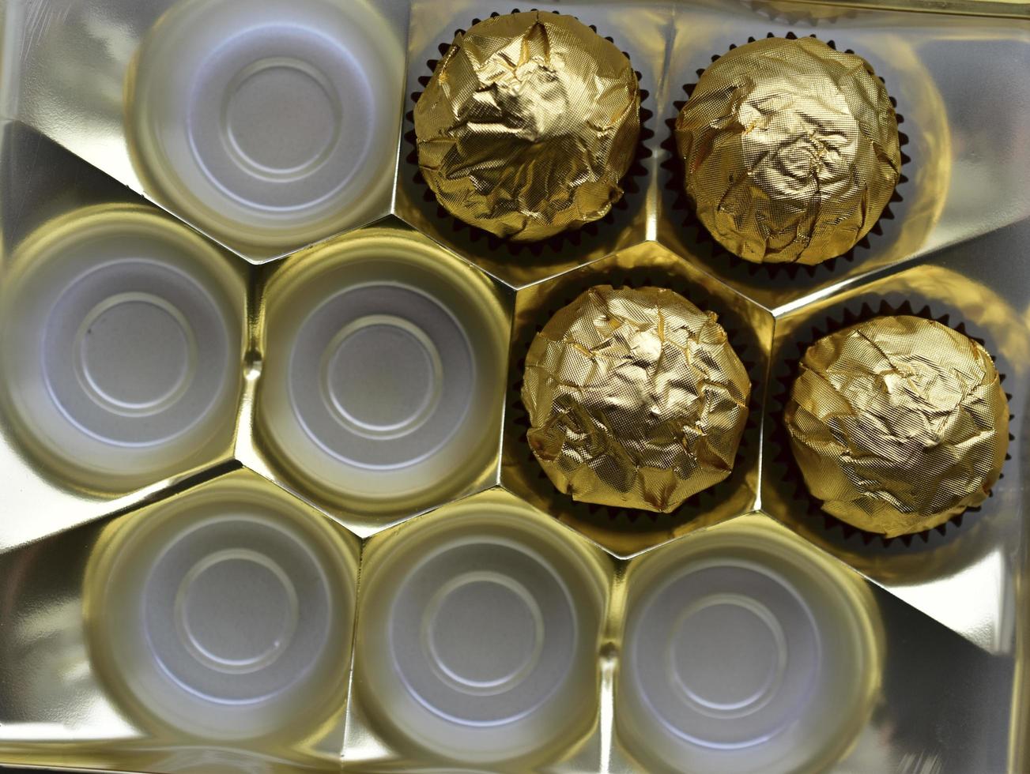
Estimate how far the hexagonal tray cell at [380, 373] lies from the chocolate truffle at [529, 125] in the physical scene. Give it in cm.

5.0

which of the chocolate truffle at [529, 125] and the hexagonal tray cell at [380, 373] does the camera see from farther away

hexagonal tray cell

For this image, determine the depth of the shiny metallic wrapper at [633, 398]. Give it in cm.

17.1

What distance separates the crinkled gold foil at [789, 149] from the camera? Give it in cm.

17.2

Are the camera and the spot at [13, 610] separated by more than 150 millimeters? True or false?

True.

